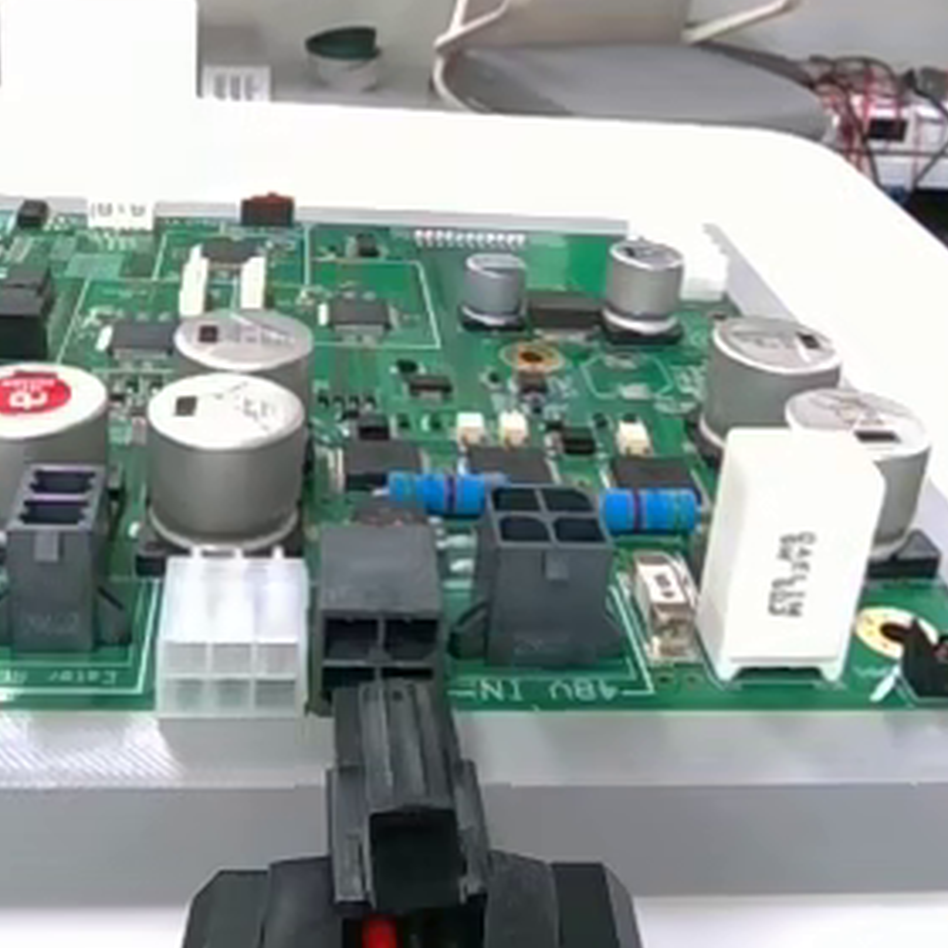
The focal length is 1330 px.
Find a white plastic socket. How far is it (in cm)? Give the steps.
Location: (218, 631)
Endpoints: (231, 556), (231, 716)
Size in the image = 716 - 556 = 160 px
Physical size: about 1.6 cm
Distance = focal length * physical size / size in the image = 1330 * 1.6 / 160 = 13.3 cm
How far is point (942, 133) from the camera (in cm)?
279.6
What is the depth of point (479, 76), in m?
2.044
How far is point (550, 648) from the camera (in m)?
0.141
